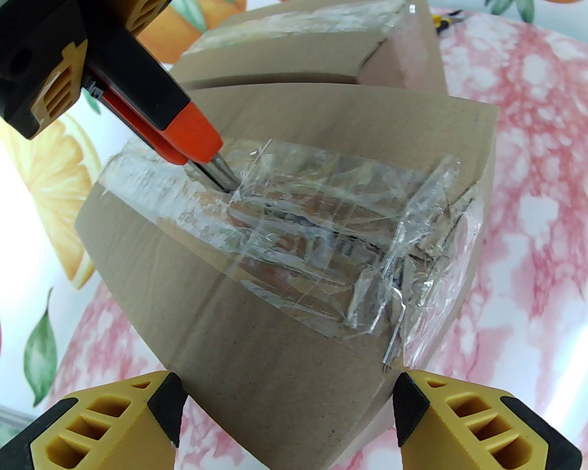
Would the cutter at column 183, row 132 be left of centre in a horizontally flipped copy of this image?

no

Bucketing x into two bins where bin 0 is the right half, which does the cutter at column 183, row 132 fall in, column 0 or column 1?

column 1

